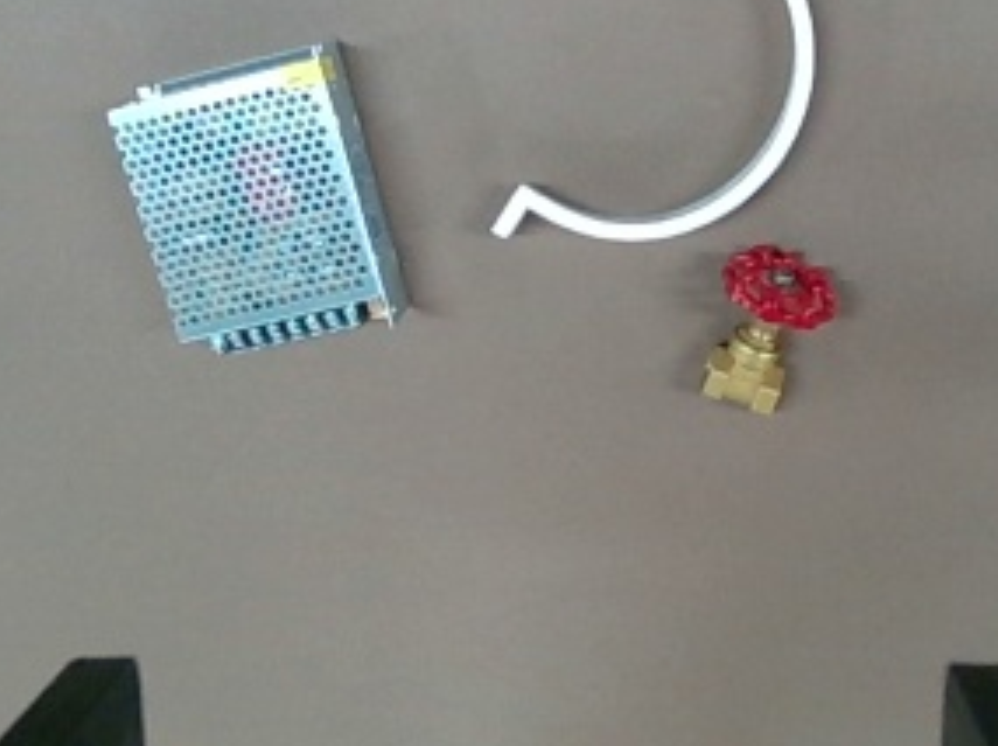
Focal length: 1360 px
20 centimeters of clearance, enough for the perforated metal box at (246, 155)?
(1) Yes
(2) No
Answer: 1
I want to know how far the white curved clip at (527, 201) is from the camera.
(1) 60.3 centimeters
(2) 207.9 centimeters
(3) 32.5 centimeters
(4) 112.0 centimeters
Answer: 1
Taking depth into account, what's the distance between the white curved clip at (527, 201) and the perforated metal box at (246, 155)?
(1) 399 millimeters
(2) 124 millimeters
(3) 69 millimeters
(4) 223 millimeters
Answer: 2
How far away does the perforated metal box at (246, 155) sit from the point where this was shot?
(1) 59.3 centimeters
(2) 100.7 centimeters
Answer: 1
